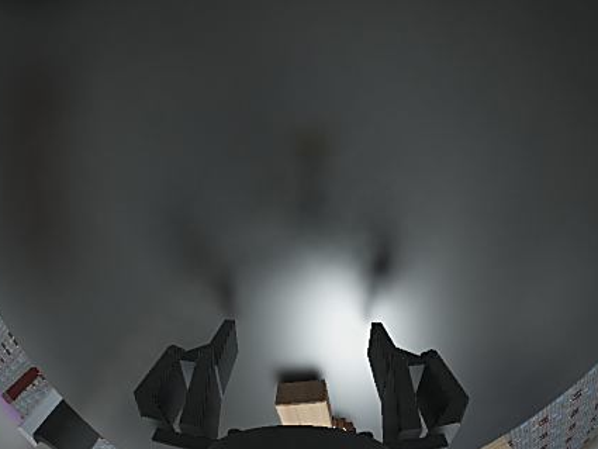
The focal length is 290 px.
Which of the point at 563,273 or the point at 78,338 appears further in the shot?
the point at 78,338

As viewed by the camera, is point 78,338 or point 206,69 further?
point 78,338

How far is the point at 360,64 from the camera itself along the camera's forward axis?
0.117 m

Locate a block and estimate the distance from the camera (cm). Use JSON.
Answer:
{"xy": [304, 403], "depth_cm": 14.5}

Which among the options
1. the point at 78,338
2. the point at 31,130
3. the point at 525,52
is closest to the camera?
the point at 525,52

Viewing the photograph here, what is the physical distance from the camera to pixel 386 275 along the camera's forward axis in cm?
14.3

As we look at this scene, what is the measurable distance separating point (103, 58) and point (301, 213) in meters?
0.141

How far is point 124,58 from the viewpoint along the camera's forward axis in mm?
119

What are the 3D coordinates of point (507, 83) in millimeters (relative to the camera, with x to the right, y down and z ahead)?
(109, -73, 113)

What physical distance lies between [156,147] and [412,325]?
0.547ft

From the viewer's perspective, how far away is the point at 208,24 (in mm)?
114

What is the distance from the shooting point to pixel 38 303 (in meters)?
0.166

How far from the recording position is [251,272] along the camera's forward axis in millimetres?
146

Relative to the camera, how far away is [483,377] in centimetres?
16.1

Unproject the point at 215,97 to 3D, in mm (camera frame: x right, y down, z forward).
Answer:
(-39, -59, 124)

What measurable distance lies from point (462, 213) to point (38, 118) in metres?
0.259

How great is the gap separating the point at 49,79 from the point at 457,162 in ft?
0.797

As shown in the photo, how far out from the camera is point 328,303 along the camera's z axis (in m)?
0.148
